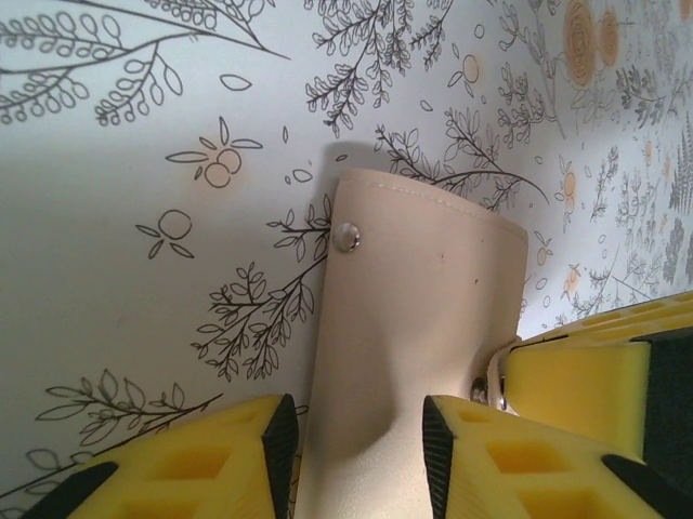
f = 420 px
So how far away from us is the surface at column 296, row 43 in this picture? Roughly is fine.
9 centimetres
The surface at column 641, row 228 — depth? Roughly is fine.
29 centimetres
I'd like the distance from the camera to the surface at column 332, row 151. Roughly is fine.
10 centimetres
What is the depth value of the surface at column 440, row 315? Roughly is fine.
10 centimetres
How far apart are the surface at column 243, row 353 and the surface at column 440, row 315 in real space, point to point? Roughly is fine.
5 centimetres
